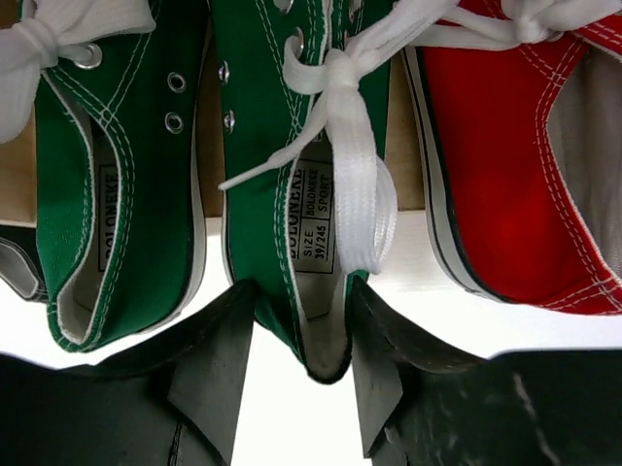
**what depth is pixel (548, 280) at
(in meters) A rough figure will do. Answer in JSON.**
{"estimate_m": 0.14}

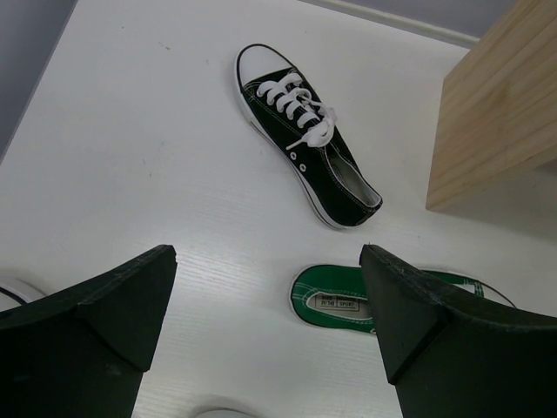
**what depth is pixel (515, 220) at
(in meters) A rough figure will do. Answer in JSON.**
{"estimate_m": 0.43}

